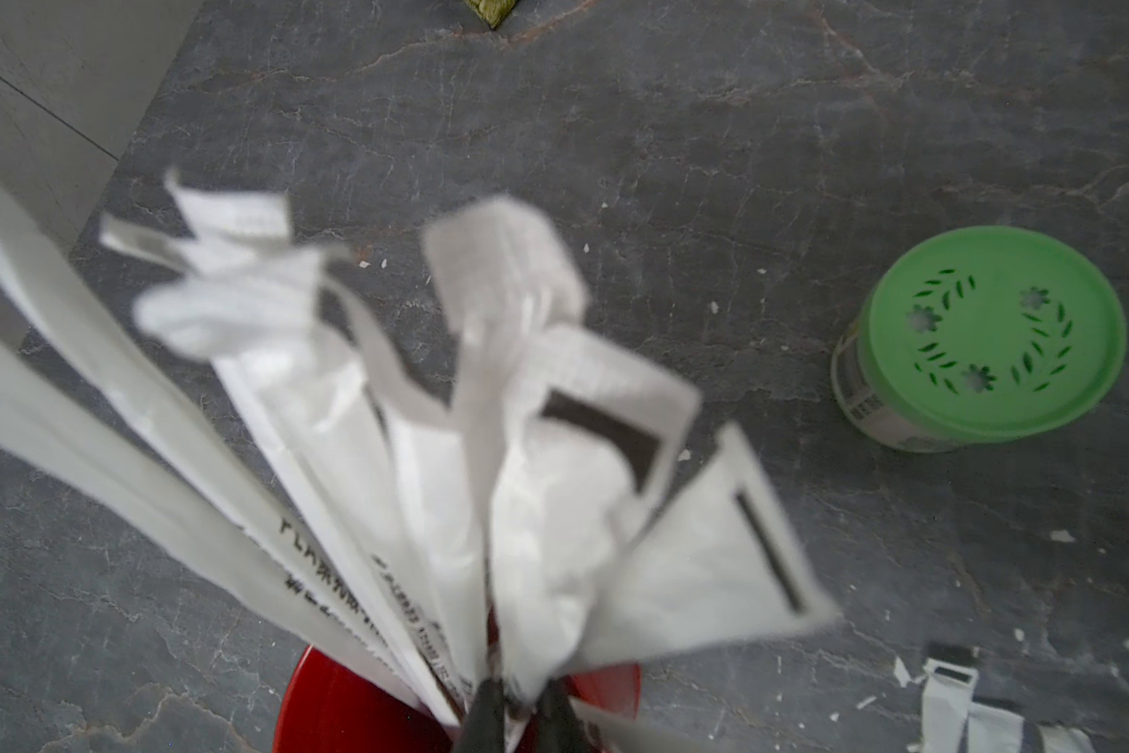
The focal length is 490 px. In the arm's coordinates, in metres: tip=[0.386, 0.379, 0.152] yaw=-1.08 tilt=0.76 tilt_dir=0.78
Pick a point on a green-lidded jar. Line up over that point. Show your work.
Green-lidded jar: at (980, 352)
Where the gripper would land: (528, 699)
Offset right in the image: about 0.132 m
Offset up in the image: about 0.087 m
Image right, in the arm's axes = (cos(yaw), sin(yaw)) = (cos(-1.08), sin(-1.08)) = (0.471, -0.882)
Image up, in the arm's axes = (-sin(yaw), cos(yaw)) = (0.882, 0.471)
Move = offset right * image right + offset up * image up = 0.132 * (0.471, -0.882) + 0.087 * (0.882, 0.471) = (0.139, -0.075) m
Target = tip + move = (0.386, 0.379) + (0.139, -0.075) = (0.525, 0.304) m
Length of the move = sqrt(0.139^2 + (-0.075)^2) = 0.158 m
Lined up before moving (within 0.02 m)? 0.158 >= 0.02, so no
